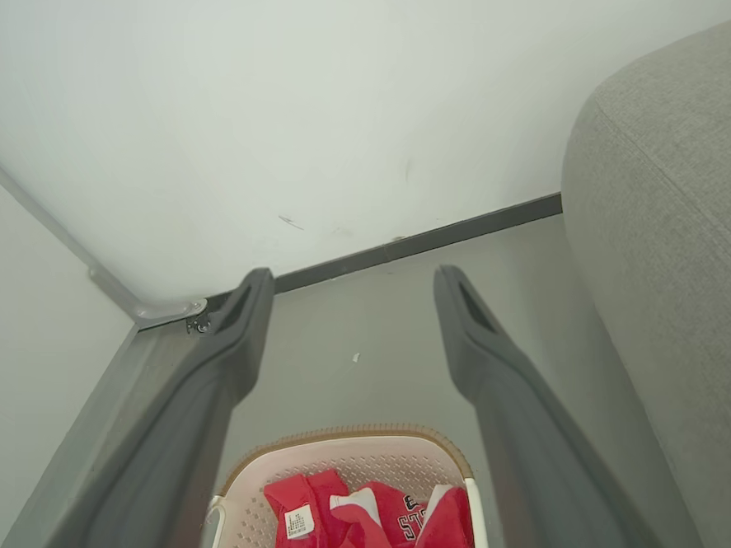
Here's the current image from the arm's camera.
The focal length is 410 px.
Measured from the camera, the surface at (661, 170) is 0.29 metres away.
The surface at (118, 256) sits 0.86 metres from the camera.
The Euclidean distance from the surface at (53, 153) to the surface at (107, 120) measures 0.15 metres.
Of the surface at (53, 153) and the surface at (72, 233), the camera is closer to the surface at (53, 153).
